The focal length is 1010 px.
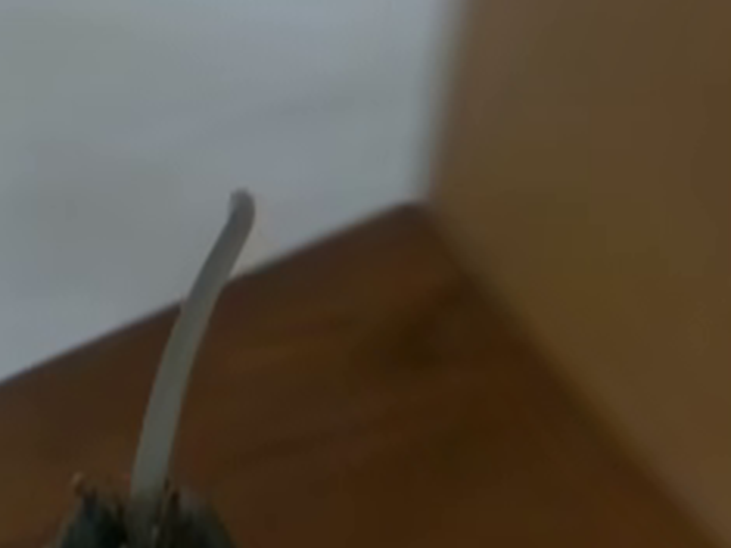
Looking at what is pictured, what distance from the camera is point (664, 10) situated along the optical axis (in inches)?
17.21

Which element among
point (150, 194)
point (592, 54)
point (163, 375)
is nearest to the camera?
point (592, 54)

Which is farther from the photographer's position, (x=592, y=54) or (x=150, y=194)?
(x=150, y=194)

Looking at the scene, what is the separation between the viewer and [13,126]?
1.438 feet

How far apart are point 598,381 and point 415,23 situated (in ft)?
0.724

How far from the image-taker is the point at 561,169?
1.771ft

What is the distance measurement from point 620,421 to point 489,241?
12.1 cm

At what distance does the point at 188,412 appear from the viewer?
576mm

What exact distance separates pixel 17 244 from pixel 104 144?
71mm

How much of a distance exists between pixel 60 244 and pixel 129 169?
0.056m

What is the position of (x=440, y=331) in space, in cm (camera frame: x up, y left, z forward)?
(-3.4, -4.1, 62.9)

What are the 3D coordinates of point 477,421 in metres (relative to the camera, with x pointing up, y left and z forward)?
(-0.082, -0.058, 0.595)

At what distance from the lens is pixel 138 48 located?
0.454 m

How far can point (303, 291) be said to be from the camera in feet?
2.085

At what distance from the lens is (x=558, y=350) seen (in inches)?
24.37

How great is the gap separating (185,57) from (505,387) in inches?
10.54

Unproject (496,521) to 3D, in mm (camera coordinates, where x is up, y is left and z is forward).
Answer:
(-128, -64, 560)

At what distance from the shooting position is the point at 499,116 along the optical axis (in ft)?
1.855

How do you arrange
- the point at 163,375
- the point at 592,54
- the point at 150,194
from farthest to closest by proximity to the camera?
the point at 163,375 > the point at 150,194 > the point at 592,54

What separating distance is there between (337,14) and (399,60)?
0.232 feet

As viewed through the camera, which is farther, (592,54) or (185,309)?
(185,309)

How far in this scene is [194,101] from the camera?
503 mm
